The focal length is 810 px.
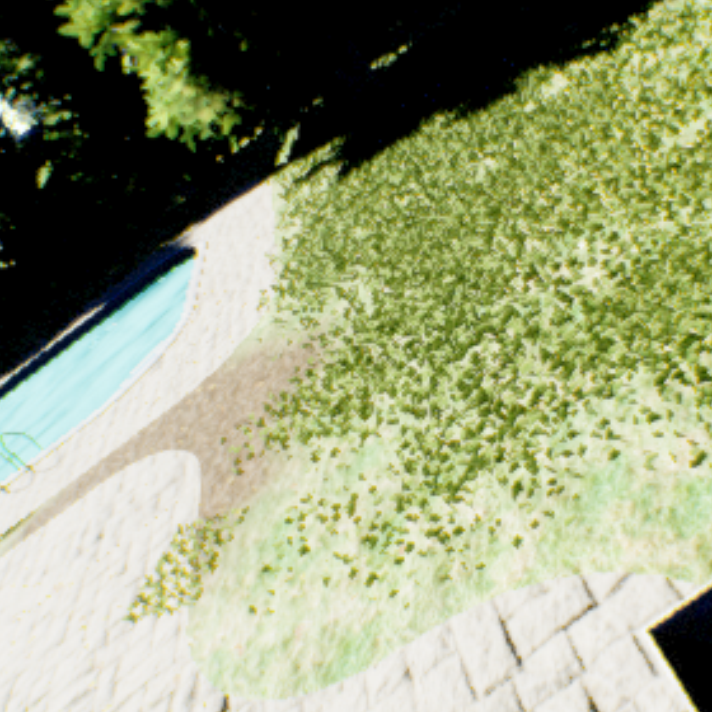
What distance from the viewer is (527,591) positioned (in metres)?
6.07

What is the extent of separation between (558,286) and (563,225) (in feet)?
4.63

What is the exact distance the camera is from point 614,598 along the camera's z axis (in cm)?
549

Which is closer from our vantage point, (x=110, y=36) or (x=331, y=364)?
(x=331, y=364)

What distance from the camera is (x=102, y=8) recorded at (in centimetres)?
2177

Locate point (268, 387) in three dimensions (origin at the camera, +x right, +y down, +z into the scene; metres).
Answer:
(-1.26, 0.47, 12.60)

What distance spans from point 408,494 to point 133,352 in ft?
69.2

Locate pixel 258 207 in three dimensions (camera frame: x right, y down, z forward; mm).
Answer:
(-2677, -4292, 23644)

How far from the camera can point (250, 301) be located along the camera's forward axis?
16766 mm

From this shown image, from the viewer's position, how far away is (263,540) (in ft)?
30.3

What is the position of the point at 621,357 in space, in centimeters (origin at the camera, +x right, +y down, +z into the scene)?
(248, 1, 731)

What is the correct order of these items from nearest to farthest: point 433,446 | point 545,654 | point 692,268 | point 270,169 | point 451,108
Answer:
point 545,654 < point 692,268 < point 433,446 < point 451,108 < point 270,169

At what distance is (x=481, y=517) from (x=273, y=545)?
2711mm

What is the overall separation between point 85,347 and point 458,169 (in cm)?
1675

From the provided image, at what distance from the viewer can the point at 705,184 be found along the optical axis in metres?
8.73

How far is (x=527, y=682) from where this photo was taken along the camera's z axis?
5.47 meters

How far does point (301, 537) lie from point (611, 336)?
12.4 feet

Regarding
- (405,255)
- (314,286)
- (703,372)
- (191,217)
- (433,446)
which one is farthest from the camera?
(191,217)

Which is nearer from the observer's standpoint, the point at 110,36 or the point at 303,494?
the point at 303,494

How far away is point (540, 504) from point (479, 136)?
10.2 metres

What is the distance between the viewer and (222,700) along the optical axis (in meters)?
7.57

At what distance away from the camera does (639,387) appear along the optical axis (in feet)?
22.7

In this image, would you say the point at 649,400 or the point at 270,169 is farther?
the point at 270,169
